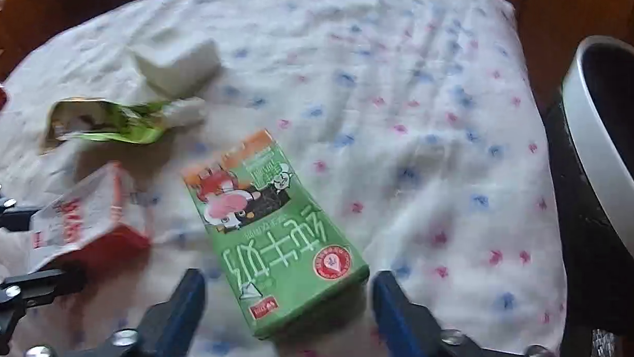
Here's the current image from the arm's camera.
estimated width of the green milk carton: 4.2 centimeters
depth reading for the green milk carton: 10.9 centimeters
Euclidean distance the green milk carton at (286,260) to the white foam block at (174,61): 17.3 centimeters
